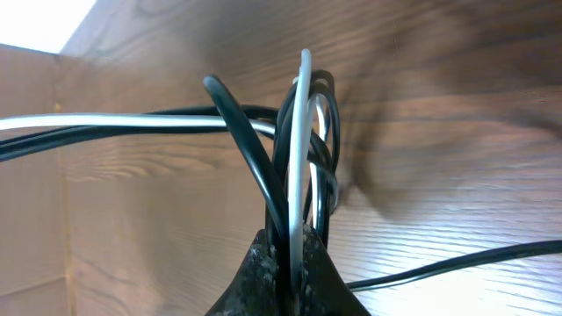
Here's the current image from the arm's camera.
Need to know if the point at (362, 122) is further from the camera than the point at (467, 109). True or false?
True.
Distance from camera: which is greater, the point at (375, 291) or the point at (218, 39)?
point at (218, 39)
In this image, which is closer: the point at (505, 121) or the point at (379, 155)?
point at (505, 121)
i need the depth for the point at (155, 68)
Answer in inches. Digits only.
15.7
The point at (379, 155) from the point at (155, 68), distance? Answer in inches. Digits only.
13.3
What's the 3D distance the point at (362, 122) to the point at (218, 39)? Answer in inches. Digits only.
7.5
